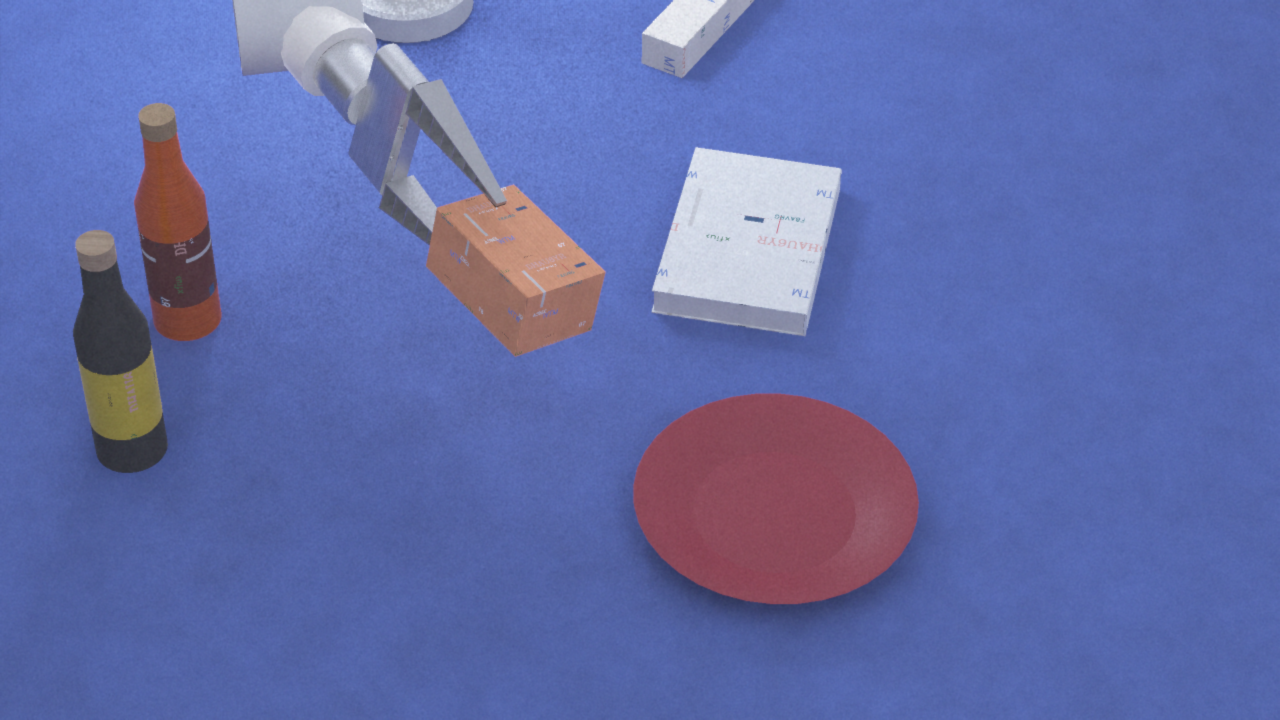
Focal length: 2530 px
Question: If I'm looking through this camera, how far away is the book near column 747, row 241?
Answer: 2.29 m

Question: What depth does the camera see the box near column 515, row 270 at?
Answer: 2.02 m

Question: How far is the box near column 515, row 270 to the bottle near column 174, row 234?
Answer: 0.32 m

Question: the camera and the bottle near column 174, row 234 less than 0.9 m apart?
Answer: Nope

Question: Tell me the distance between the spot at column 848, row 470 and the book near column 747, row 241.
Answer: 0.28 m

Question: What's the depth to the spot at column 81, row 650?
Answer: 1.98 m

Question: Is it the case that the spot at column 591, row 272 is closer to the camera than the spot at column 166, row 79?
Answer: Yep

